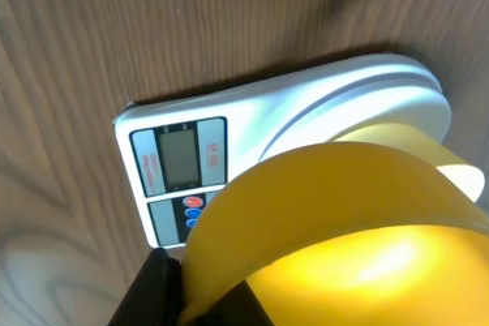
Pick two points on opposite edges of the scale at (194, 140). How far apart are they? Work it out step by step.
Real size ~ 19.9 cm
Opposite edges: (131, 184), (442, 95)
Size in the image = sqrt((442 - 131)**2 + (184 - 95)**2) = 323 px
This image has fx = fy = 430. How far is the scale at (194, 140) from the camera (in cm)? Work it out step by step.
Distance = focal length * real size / size in the image = 430 * 19.9 / 323 = 26.5 cm
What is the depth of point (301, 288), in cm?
10.8
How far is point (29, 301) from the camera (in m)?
0.374
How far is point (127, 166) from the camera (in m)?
0.255
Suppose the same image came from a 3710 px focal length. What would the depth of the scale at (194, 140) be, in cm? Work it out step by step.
Distance = focal length * real size / size in the image = 3710 * 19.9 / 323 = 228.6 cm
